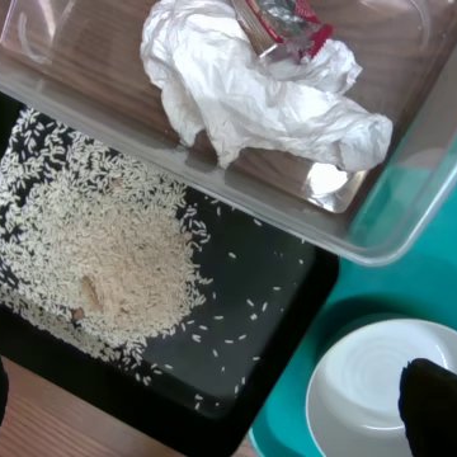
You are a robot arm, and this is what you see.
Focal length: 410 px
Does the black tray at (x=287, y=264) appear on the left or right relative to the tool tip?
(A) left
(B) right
B

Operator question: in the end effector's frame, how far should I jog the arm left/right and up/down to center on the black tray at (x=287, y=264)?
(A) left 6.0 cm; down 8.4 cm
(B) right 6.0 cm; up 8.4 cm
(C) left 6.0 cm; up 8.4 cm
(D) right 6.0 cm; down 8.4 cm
D

